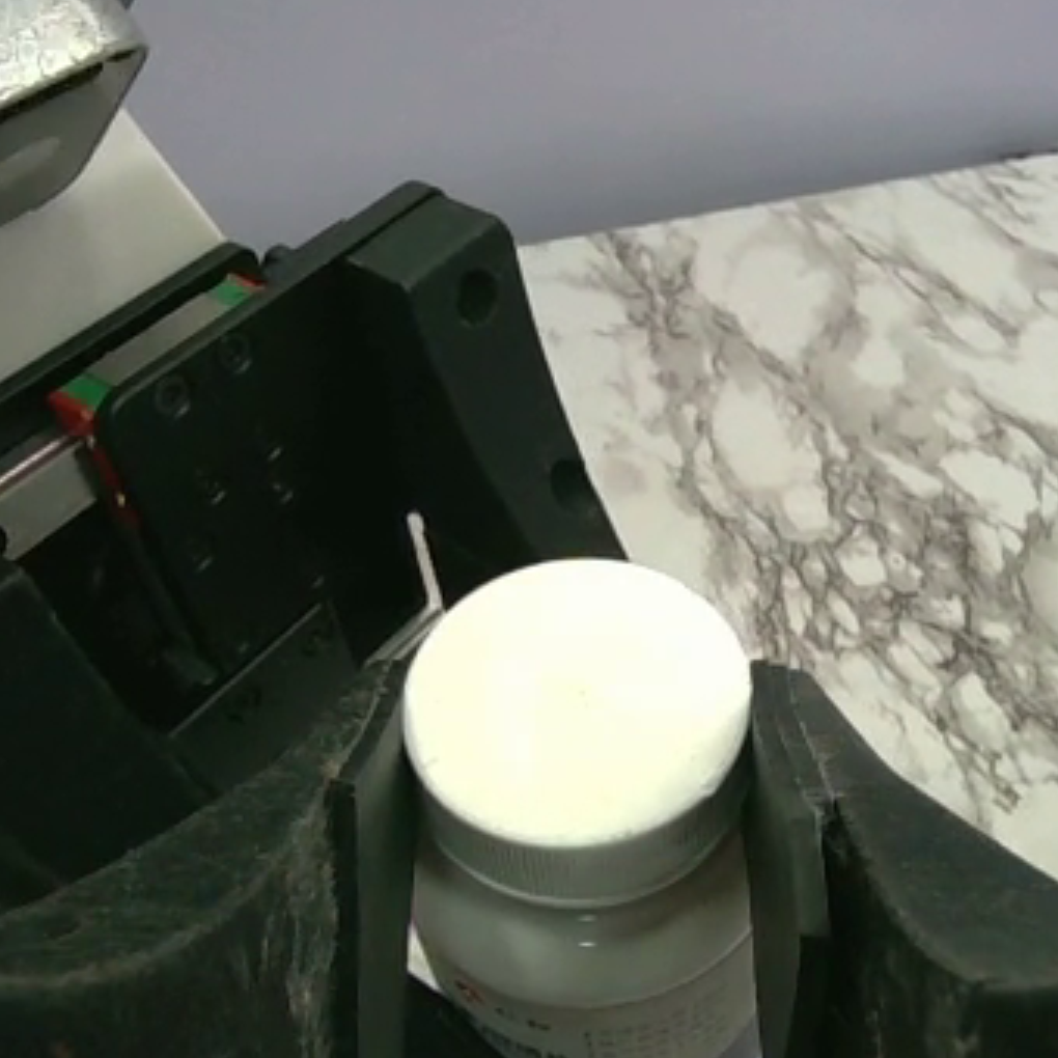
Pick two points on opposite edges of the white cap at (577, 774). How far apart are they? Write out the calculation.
Actual size ≈ 4.0 cm
Endpoints: (577, 561), (577, 903)
Size in the image = 903 - 561 = 342 px
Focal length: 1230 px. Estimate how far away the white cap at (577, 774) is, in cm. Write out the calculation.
Distance = focal length × actual size / size in the image = 1230 × 4.0 / 342 = 14.4 cm
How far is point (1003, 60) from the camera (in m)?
0.846
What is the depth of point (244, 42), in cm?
62.7
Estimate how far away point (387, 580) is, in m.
0.198
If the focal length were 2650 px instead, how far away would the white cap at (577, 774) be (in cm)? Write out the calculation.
Distance = focal length × actual size / size in the image = 2650 × 4.0 / 342 = 31.0 cm
